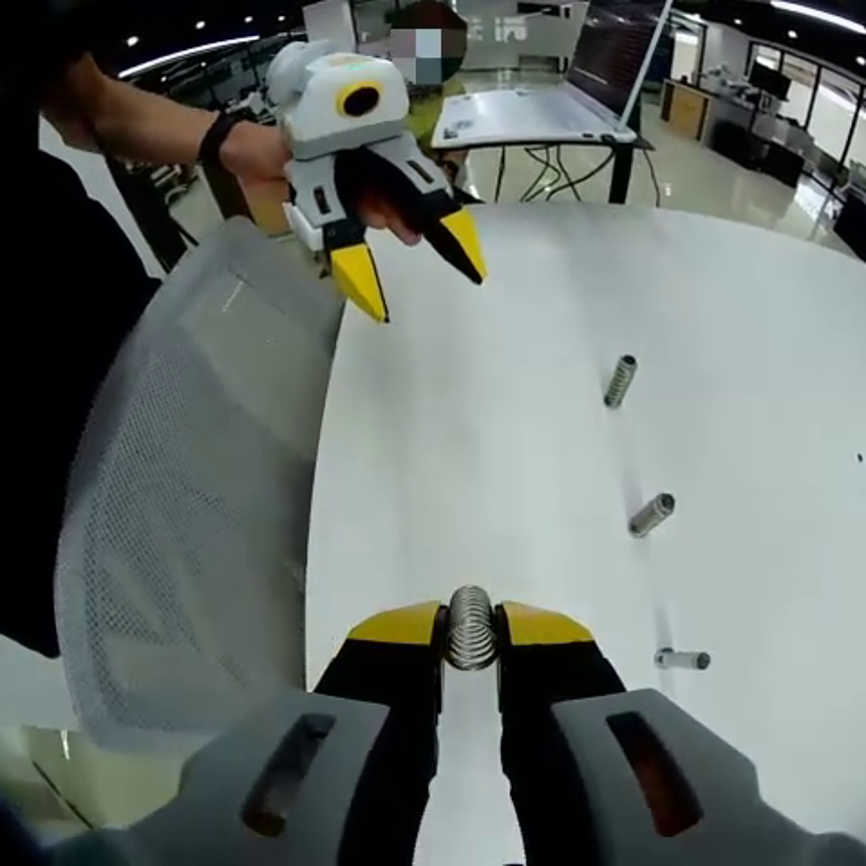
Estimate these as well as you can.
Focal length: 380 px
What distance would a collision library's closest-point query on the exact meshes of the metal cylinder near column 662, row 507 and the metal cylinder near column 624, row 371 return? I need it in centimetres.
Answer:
about 9.8 centimeters
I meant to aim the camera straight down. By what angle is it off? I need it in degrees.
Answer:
about 31 degrees
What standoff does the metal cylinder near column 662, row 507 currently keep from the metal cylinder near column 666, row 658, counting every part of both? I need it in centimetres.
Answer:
about 8.5 centimeters
